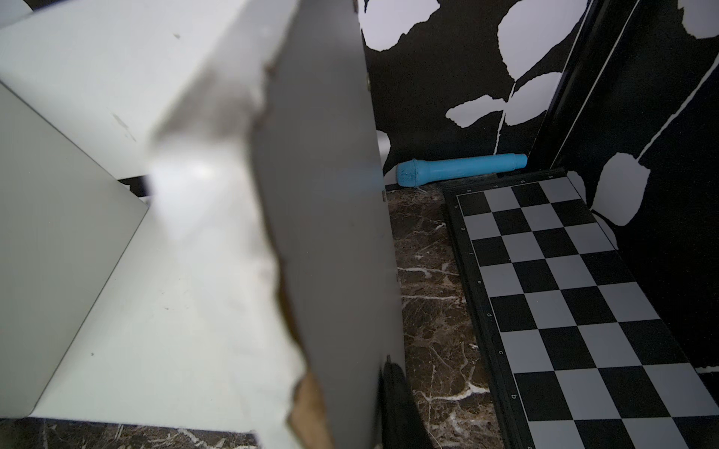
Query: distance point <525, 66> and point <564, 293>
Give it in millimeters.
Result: ~290 mm
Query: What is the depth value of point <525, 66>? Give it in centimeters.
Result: ~35.3 cm
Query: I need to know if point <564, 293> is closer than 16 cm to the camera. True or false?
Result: false
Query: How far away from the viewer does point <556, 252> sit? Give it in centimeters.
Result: ~32.4 cm
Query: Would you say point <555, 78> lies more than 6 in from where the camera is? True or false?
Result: true
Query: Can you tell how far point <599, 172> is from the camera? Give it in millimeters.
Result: ~358 mm
